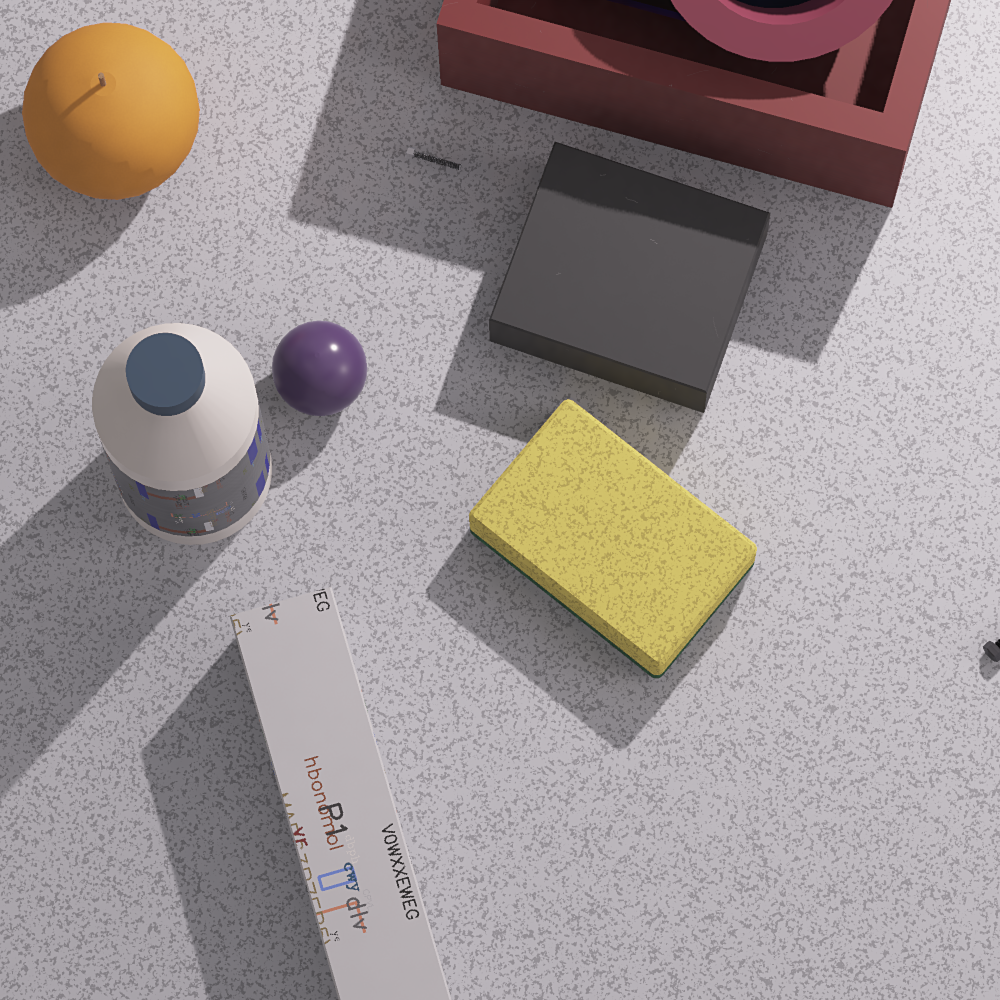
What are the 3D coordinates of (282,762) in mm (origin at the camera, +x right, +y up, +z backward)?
(-88, -106, -1796)

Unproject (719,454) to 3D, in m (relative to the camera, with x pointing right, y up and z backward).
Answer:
(0.092, 0.019, -1.867)

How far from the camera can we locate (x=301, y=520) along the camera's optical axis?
1862 mm

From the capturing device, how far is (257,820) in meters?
1.831

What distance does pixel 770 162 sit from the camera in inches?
74.10

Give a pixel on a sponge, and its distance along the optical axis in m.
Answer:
(612, 538), 1.832 m

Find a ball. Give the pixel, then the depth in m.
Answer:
(319, 368), 1.838 m

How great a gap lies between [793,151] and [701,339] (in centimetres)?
8.9

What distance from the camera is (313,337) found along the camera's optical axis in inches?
72.52

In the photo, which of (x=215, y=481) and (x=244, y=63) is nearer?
(x=215, y=481)

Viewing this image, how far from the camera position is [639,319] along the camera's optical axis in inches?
72.77

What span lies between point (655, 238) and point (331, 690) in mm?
235

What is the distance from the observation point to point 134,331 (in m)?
1.883

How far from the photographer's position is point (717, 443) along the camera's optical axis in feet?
6.130

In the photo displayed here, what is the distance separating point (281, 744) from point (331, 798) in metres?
0.030

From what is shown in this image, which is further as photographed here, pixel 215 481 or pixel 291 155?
pixel 291 155

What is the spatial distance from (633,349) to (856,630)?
5.85 inches

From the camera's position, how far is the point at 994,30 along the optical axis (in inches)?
75.30
